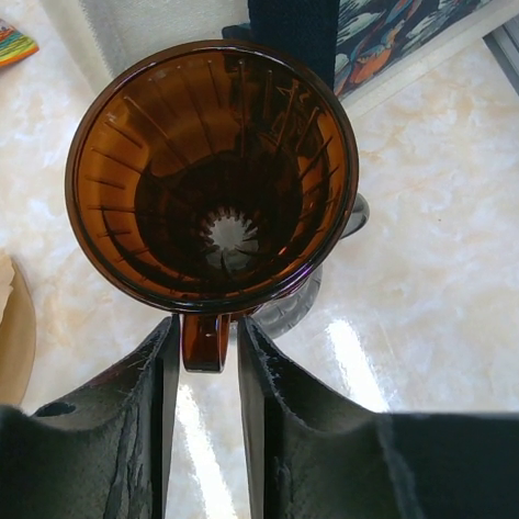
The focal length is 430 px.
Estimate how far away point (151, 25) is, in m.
0.172
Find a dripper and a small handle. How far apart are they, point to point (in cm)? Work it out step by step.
Dripper: at (211, 177), depth ≈ 20.1 cm
Small handle: at (203, 346), depth ≈ 14.4 cm
Gap across the image ≈ 6.8 cm
Depth gap = 20.1 − 14.4 = 5.7 cm
Distance = √(gap across the image² + depth gap²) = √(6.8² + 5.7²) = 8.9 cm
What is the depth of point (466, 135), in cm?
32.4
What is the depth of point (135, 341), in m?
0.315
